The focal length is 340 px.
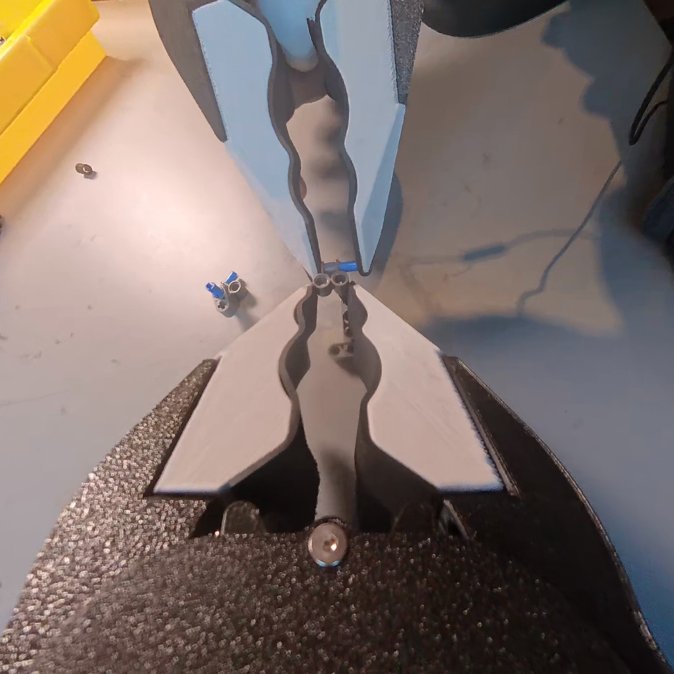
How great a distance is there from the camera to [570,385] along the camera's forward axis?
13.8 cm

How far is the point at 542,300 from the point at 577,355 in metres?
0.027

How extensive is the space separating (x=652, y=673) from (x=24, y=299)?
1.039ft

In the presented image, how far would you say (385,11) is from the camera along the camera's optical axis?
112mm

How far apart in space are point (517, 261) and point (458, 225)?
0.034m

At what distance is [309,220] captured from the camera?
137mm

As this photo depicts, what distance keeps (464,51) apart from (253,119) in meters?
0.174

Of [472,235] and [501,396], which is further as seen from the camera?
[472,235]

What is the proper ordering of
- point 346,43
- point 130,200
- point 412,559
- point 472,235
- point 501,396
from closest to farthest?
point 412,559 → point 346,43 → point 501,396 → point 472,235 → point 130,200

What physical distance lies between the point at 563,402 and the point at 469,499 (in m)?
0.099

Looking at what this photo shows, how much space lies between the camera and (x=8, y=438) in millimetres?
193

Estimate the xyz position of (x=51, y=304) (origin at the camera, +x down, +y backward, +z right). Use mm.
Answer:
(-22, -220, -184)

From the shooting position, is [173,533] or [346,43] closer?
[173,533]

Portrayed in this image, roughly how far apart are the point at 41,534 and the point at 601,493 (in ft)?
0.816

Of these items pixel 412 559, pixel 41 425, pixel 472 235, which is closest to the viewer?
pixel 412 559

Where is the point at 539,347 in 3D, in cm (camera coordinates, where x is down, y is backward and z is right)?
(0.4, -14.5, 8.8)

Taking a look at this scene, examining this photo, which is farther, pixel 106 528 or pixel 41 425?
pixel 41 425

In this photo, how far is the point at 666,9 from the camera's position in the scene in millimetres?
187

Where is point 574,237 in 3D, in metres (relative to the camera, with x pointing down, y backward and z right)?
(-0.047, -0.157, 0.112)

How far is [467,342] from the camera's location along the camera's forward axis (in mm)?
153

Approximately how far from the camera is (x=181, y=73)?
0.393 ft

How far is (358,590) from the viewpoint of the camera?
1.89 inches

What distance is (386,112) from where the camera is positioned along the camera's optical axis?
0.403 ft
